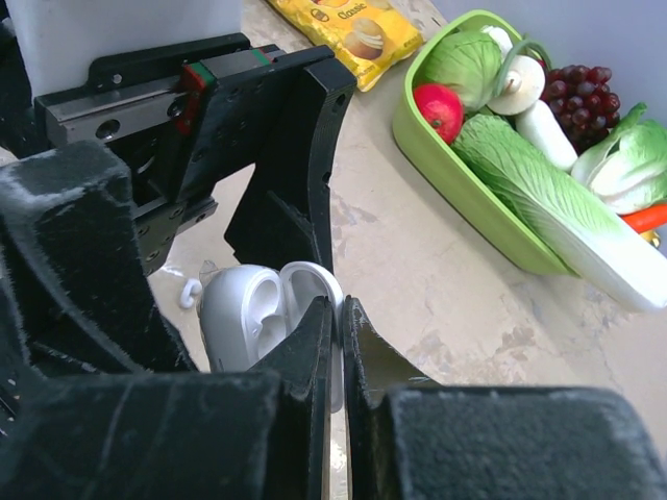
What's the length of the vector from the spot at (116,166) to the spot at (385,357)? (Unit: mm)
About 67 mm, straight-line.
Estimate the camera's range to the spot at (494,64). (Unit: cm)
The spot at (494,64) sits about 49.5 cm away.
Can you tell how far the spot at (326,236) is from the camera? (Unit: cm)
Around 17.1 cm.
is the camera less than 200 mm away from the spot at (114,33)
yes
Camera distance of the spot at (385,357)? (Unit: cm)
Roughly 8.8 cm from the viewpoint.
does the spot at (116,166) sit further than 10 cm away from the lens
no
